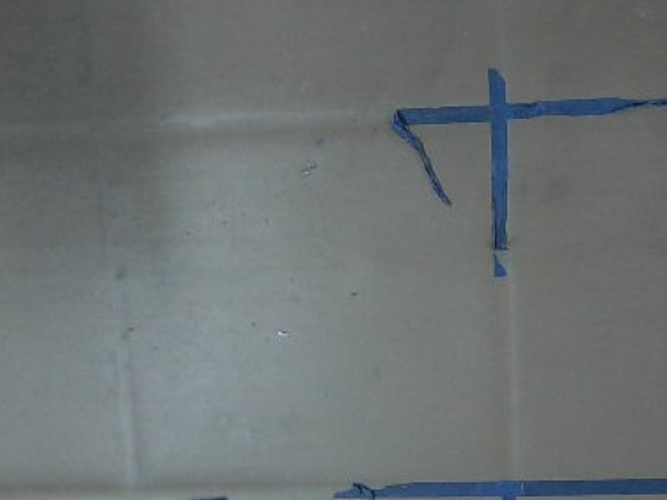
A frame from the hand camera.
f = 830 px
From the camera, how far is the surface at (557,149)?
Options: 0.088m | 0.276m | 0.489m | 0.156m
0.489m
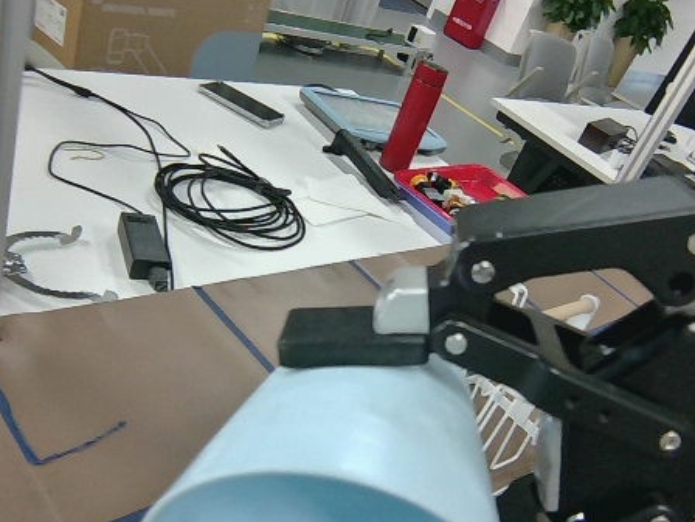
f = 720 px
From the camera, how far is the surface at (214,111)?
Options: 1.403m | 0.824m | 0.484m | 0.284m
1.403m
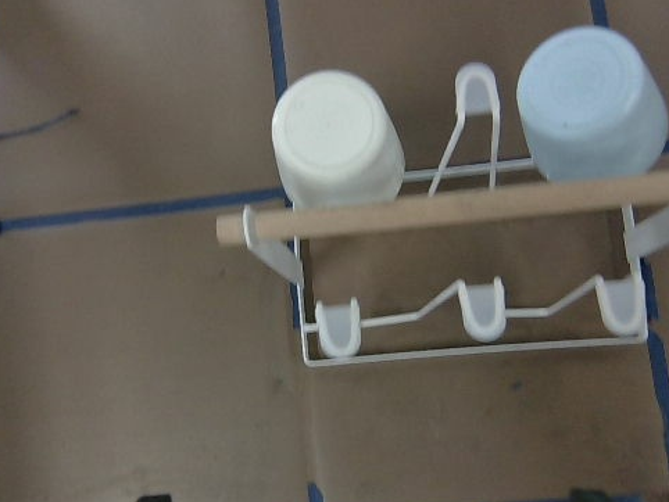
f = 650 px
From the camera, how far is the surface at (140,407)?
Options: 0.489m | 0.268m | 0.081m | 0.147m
0.489m
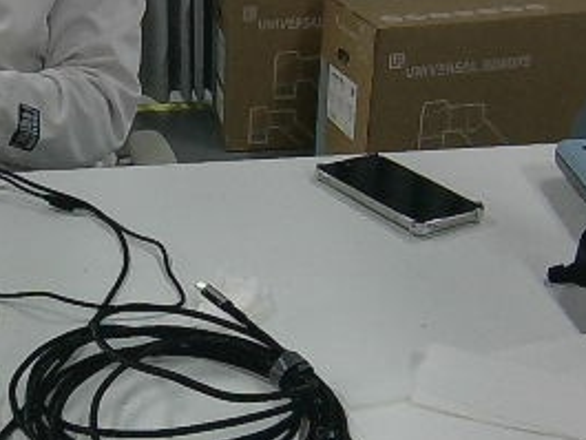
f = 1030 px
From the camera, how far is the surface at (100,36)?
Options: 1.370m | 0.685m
1.370m
